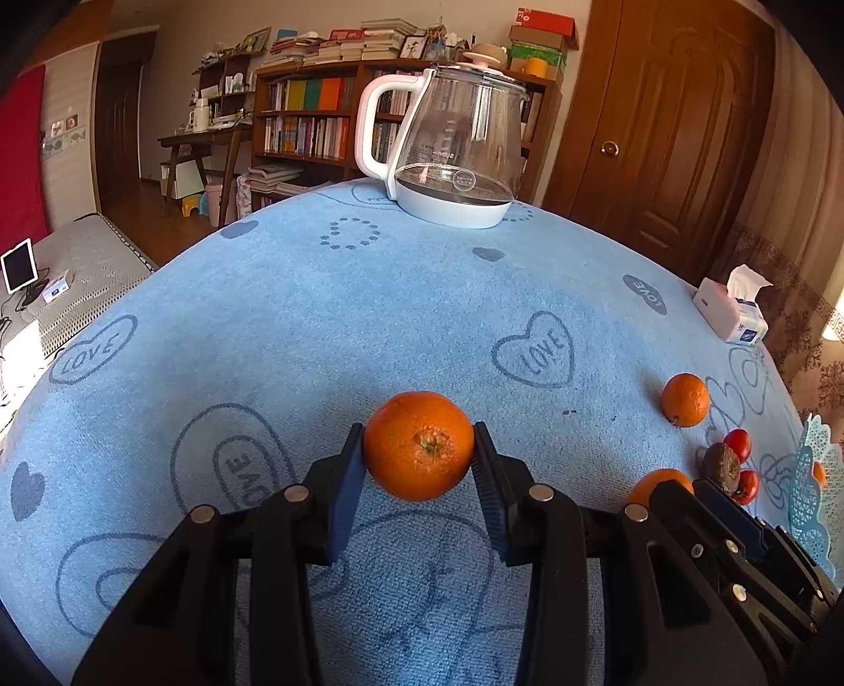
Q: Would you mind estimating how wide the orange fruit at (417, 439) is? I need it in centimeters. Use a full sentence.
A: The orange fruit at (417, 439) is approximately 3.8 centimeters in width.
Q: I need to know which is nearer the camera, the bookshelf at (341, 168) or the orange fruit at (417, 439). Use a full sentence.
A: For the bookshelf at (341, 168) versus the orange fruit at (417, 439), closer to the camera is the orange fruit.
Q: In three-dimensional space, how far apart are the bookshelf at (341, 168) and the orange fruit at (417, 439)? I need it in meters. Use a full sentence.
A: Between the bookshelf at (341, 168) and the orange fruit at (417, 439), the distance is 1.732 meters.
